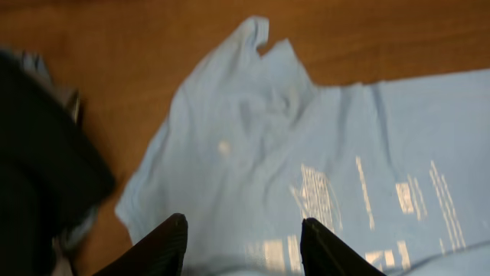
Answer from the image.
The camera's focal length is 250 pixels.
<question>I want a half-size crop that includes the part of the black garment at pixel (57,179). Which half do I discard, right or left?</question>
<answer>right</answer>
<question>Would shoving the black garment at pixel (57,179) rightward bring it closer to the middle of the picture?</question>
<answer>yes</answer>
